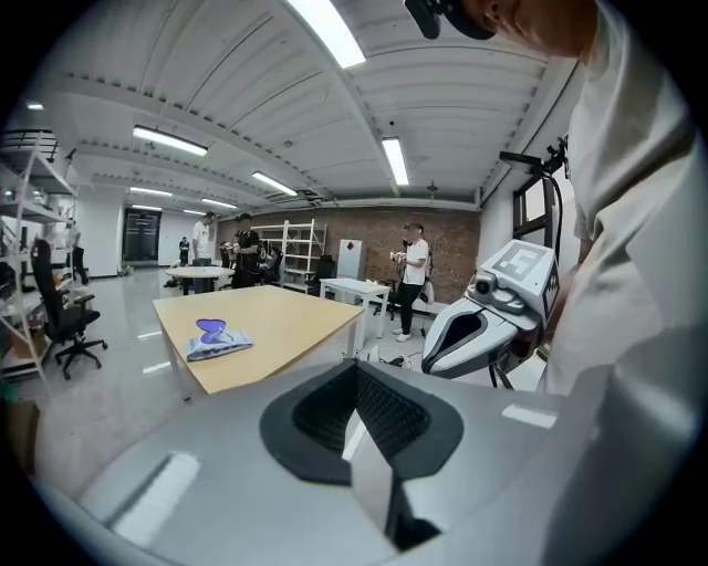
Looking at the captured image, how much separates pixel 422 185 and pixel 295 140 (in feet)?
8.91

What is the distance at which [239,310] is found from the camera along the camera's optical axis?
844mm

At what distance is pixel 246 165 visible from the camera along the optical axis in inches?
115.09

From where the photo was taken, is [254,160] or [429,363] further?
[254,160]

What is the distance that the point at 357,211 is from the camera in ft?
14.66

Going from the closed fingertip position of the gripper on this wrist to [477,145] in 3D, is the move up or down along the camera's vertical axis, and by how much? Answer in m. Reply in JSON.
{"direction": "up", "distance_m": 1.974}

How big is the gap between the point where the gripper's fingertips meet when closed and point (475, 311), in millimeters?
152

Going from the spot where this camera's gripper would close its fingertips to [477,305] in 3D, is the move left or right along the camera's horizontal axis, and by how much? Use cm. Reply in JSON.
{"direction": "right", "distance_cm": 14.5}

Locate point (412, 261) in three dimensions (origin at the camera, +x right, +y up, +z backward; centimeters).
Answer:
(85.6, 27.8, -233.0)

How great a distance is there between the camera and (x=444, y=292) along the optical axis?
3.67 m

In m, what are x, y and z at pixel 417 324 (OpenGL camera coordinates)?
(1.294, -0.882, -3.158)

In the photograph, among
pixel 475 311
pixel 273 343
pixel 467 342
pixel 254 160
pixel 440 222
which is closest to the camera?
pixel 467 342

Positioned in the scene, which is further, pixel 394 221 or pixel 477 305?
pixel 394 221

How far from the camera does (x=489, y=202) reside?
8.695ft

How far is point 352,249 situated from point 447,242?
2.27m

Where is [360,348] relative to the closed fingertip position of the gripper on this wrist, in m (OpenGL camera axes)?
(0.081, -0.804, -1.888)

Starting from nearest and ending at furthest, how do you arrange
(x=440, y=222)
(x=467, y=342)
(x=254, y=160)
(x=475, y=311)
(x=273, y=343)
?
(x=467, y=342) < (x=475, y=311) < (x=273, y=343) < (x=254, y=160) < (x=440, y=222)

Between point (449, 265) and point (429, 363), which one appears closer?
point (429, 363)

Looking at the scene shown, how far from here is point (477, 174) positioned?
2315 millimetres

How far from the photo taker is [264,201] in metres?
5.10

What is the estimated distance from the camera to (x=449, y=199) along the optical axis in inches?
138.14

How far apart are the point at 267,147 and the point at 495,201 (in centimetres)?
429.6

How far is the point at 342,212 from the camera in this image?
4.66m

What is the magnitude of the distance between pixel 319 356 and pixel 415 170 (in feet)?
11.55

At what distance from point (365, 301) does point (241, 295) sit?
51.63 inches

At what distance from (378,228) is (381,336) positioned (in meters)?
2.90

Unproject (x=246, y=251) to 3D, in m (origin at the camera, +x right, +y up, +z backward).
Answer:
(-1.602, 0.438, -2.237)
